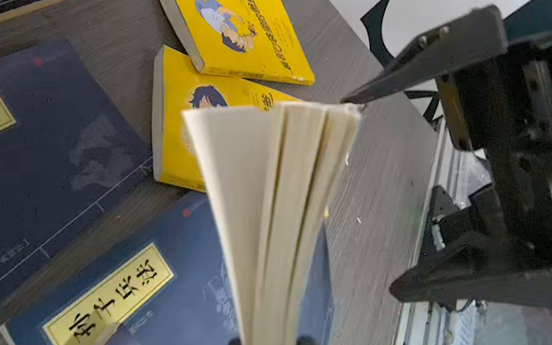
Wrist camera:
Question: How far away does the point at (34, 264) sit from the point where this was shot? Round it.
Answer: Maybe 27 cm.

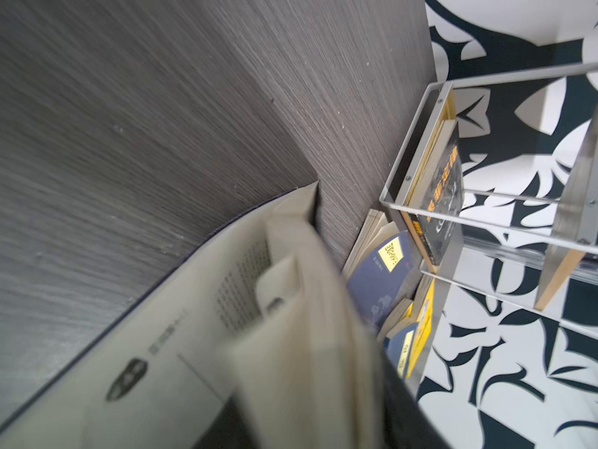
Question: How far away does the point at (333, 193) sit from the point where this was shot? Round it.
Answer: Maybe 27 cm.

